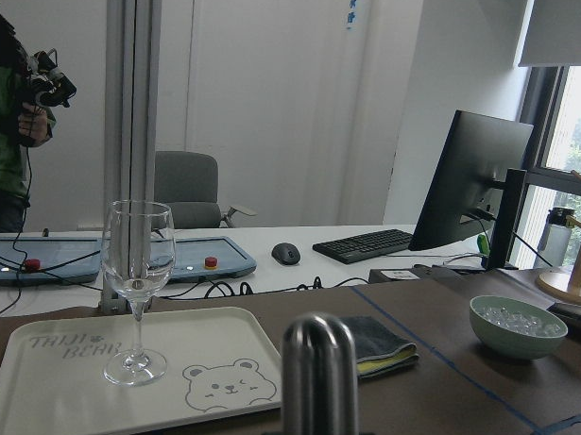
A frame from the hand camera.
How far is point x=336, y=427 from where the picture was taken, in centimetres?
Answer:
Estimated at 11.2cm.
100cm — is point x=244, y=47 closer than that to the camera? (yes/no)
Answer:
no
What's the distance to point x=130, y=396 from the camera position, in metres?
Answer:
I'd say 0.464m.
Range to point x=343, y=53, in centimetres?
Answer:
Roughly 258.0cm from the viewpoint.
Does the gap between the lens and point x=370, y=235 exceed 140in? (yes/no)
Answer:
no
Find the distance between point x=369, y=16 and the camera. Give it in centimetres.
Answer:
Estimated at 251.4cm.
